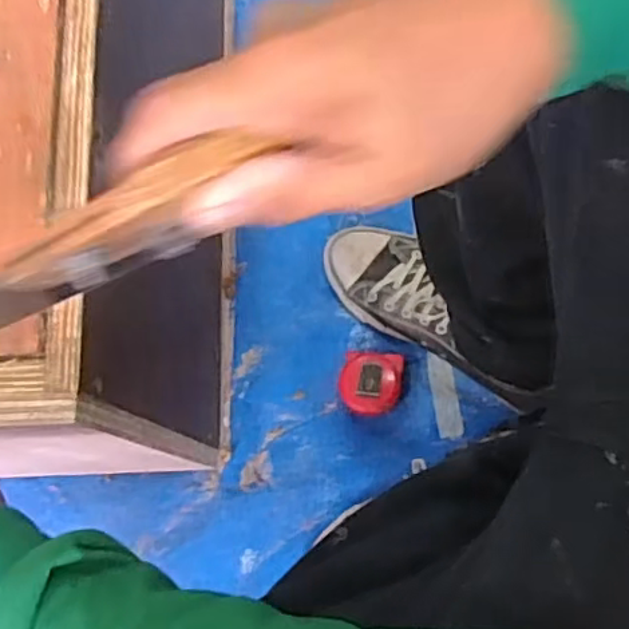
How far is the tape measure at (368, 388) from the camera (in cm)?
75.4
